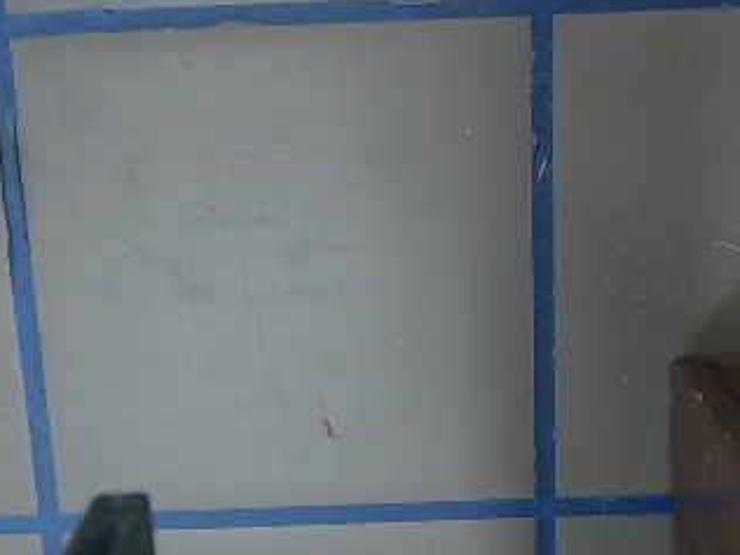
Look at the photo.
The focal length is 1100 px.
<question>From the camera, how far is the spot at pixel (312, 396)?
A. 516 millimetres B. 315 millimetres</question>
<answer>A. 516 millimetres</answer>
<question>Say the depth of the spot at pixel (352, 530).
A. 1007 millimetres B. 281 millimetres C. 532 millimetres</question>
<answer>C. 532 millimetres</answer>
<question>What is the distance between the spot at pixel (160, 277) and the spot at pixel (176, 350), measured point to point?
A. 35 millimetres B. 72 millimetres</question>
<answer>A. 35 millimetres</answer>
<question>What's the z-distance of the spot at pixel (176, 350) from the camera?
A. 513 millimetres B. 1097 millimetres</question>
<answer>A. 513 millimetres</answer>
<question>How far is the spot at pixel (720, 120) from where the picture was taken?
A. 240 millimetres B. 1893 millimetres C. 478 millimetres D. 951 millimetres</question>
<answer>C. 478 millimetres</answer>
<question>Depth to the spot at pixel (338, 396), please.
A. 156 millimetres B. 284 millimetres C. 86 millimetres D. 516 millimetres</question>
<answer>D. 516 millimetres</answer>
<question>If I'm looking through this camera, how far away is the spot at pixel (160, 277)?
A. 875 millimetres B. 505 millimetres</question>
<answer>B. 505 millimetres</answer>
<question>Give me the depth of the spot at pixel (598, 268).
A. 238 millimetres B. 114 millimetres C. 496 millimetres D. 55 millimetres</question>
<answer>C. 496 millimetres</answer>
